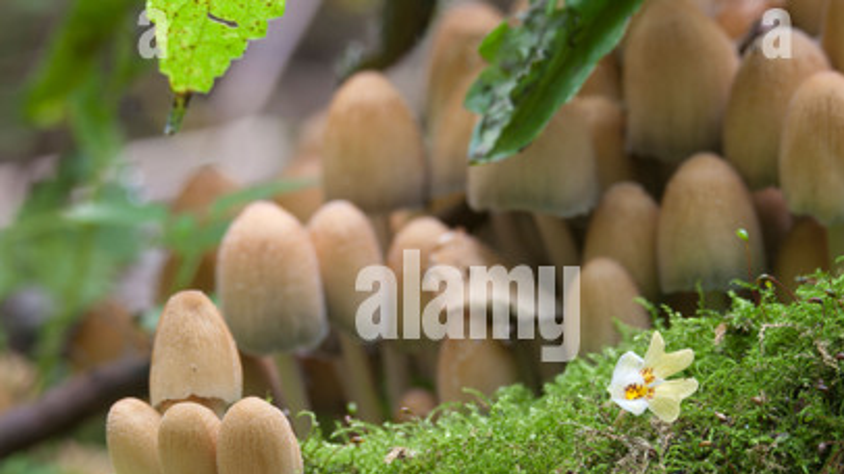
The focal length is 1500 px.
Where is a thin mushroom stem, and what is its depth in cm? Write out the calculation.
Pixel: (360, 379)
Opposite edges: (344, 331), (375, 423)
Size in pixels = √((375 - 344)² + (423 - 331)²) = 97 px
Actual size ≈ 2.3 cm
Distance = focal length × actual size / size in pixels = 1500 × 2.3 / 97 = 35.6 cm
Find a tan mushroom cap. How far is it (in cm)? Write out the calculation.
Pixel: (766, 107)
Opposite edges: (741, 173), (795, 30)
Size in pixels = √((795 - 741)² + (173 - 30)²) = 153 px
Actual size ≈ 3.2 cm
Distance = focal length × actual size / size in pixels = 1500 × 3.2 / 153 = 31.4 cm
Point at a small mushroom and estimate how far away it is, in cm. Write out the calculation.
Pixel: (832, 154)
Opposite edges: (828, 71), (836, 256)
Size in pixels = √((836 - 828)² + (256 - 71)²) = 185 px
Actual size ≈ 3.6 cm
Distance = focal length × actual size / size in pixels = 1500 × 3.6 / 185 = 29.2 cm
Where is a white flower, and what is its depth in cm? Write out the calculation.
Pixel: (653, 381)
Opposite edges: (612, 393), (691, 362)
Size in pixels = √((691 - 612)² + (393 - 362)²) = 85 px
Actual size ≈ 1.5 cm
Distance = focal length × actual size / size in pixels = 1500 × 1.5 / 85 = 26.5 cm
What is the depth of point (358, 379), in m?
0.350
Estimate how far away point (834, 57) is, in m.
0.314
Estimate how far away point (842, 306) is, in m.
0.258
